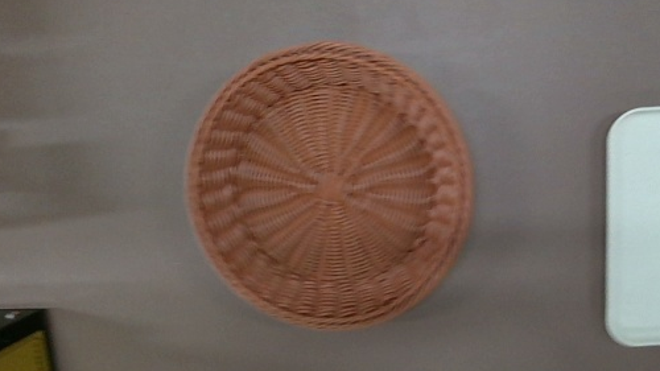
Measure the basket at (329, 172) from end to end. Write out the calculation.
Real size ≈ 29.3 cm
Endpoints: (330, 42), (330, 329)
Apparent size = 329 − 42 = 287 px
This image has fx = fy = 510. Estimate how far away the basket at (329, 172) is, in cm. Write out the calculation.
Depth = focal length × real size ÷ apparent size = 510 × 29.3 ÷ 287 = 52.1 cm
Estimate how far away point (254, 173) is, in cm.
56.0
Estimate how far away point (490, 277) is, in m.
0.58
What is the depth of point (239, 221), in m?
0.57
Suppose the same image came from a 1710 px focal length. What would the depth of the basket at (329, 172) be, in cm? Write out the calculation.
Depth = focal length × real size ÷ apparent size = 1710 × 29.3 ÷ 287 = 174.6 cm
